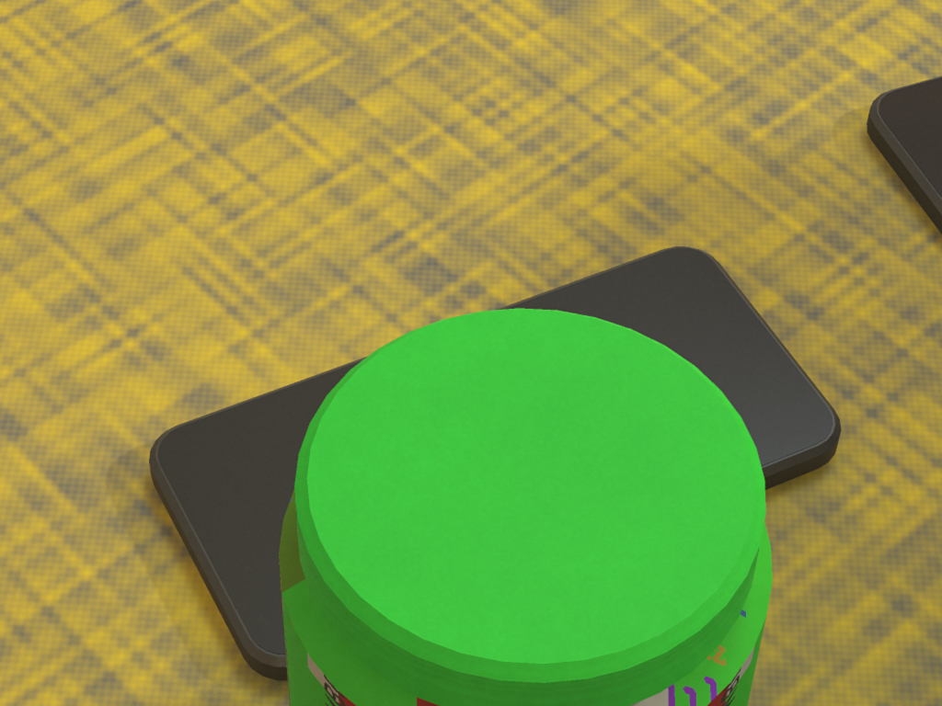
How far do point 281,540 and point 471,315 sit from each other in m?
0.049

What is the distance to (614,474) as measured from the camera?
355 mm

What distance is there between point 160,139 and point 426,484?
236 millimetres

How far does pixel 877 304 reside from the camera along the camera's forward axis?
534mm

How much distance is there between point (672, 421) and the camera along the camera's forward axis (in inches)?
14.25

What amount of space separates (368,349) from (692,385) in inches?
6.50

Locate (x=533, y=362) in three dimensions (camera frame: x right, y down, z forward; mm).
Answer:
(10, 2, 369)

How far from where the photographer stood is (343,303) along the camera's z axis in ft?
1.739

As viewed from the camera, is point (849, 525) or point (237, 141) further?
point (237, 141)

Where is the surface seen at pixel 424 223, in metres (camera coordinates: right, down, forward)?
(-0.011, -0.031, 0.548)

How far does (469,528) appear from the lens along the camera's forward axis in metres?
0.347

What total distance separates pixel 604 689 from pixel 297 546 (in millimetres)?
59

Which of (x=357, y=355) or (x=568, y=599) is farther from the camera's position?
(x=357, y=355)

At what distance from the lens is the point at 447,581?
1.117 feet

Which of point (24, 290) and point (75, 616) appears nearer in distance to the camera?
point (75, 616)

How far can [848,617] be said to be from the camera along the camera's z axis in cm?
47.5

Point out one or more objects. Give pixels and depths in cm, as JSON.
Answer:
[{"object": "jar", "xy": [524, 525], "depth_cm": 34.8}]

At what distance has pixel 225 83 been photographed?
0.579 metres
